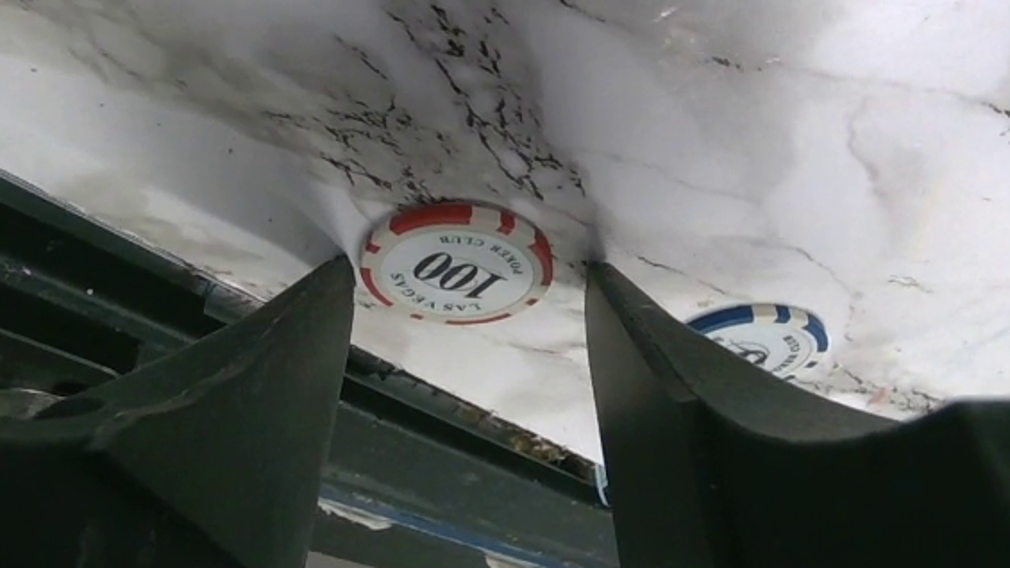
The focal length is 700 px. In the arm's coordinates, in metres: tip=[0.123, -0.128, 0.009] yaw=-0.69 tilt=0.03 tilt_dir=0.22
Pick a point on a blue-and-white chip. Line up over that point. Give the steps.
Blue-and-white chip: pixel (782, 340)
Going straight down, the gripper lands at: (468, 277)
Error right in the picture ≈ 0.075 m
Error up in the picture ≈ -0.026 m
Picture right, in the arm's axes = (cos(yaw), sin(yaw)) = (cos(-0.69), sin(-0.69)) = (0.771, -0.637)
Picture up, in the arm's axes = (-sin(yaw), cos(yaw)) = (0.637, 0.771)
Move = error right · picture right + error up · picture up = 0.075 · (0.771, -0.637) + (-0.026) · (0.637, 0.771) = (0.041, -0.068) m
New position = tip + move = (0.123, -0.128) + (0.041, -0.068) = (0.164, -0.196) m
Length of the move = √(0.041² + (-0.068)²) = 0.079 m
Already lined up (within 0.02 m)? 0.079 ≥ 0.02, so no
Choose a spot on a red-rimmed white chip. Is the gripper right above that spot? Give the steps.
Red-rimmed white chip: pixel (460, 261)
Going straight down, the gripper lands at: (468, 277)
Error right in the picture ≈ -0.001 m
Error up in the picture ≈ 0.006 m
Picture right, in the arm's axes = (cos(yaw), sin(yaw)) = (cos(-0.69), sin(-0.69)) = (0.771, -0.637)
Picture up, in the arm's axes = (-sin(yaw), cos(yaw)) = (0.637, 0.771)
Move = error right · picture right + error up · picture up = -0.001 · (0.771, -0.637) + 0.006 · (0.637, 0.771) = (0.003, 0.005) m
New position = tip + move = (0.123, -0.128) + (0.003, 0.005) = (0.126, -0.123) m
Length of the move = √(0.003² + 0.005²) = 0.006 m
Lined up (within 0.02 m)? 0.006 < 0.02, so yes
